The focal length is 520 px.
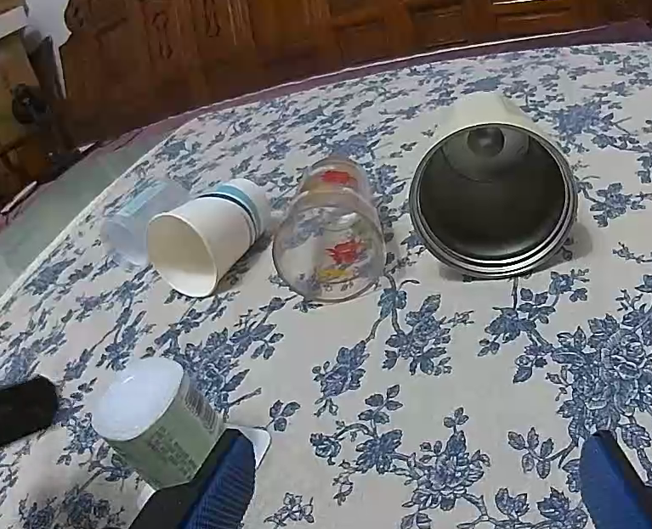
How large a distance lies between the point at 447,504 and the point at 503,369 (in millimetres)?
74

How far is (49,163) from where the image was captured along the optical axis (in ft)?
6.11

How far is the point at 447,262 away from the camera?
29.1 centimetres

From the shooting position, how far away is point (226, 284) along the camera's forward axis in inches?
15.29

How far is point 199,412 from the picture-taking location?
0.22 m

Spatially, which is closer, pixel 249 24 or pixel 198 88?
pixel 249 24

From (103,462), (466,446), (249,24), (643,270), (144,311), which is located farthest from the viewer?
(249,24)

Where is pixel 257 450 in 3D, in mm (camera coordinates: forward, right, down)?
(246, -36, 91)

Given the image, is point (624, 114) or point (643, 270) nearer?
point (643, 270)

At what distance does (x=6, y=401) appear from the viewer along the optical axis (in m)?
0.14

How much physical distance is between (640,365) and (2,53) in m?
2.36

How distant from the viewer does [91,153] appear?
180.0cm

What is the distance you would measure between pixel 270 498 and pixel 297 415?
0.160ft

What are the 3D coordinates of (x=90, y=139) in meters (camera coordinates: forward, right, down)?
(1.998, -0.999, -0.527)

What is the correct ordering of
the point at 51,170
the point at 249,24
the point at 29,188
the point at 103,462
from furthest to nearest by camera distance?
1. the point at 51,170
2. the point at 29,188
3. the point at 249,24
4. the point at 103,462

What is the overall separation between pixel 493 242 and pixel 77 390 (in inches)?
12.05

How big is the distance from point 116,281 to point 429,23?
1141 millimetres

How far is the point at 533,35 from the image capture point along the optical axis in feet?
3.82

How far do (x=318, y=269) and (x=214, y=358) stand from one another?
9.1 centimetres

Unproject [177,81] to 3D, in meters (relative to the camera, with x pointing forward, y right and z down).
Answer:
(1.705, -0.535, -0.638)

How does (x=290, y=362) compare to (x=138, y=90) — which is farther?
(x=138, y=90)

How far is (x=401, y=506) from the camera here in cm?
19.4

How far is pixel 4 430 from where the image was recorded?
0.14 meters
